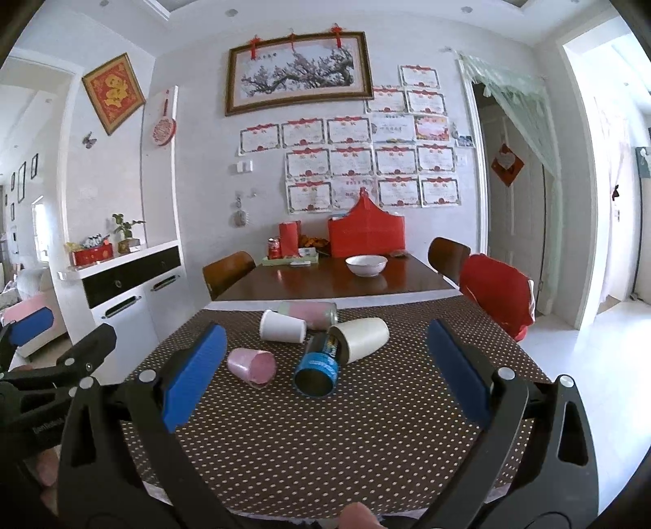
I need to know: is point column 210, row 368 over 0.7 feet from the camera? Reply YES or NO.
NO
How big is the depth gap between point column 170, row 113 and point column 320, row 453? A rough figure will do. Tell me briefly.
4 feet farther.
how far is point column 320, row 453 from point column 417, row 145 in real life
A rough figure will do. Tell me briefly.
Best guess: 5 feet.
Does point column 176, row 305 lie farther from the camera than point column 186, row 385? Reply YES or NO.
YES
